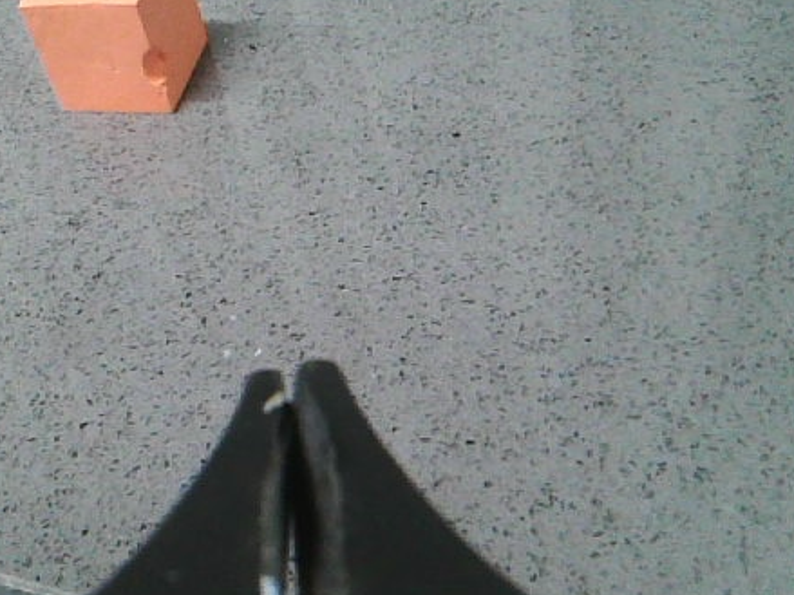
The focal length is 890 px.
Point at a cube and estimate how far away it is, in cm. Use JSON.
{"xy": [116, 26], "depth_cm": 39.9}
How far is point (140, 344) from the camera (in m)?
0.332
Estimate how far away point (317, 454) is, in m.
0.090
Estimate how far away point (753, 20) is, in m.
0.402
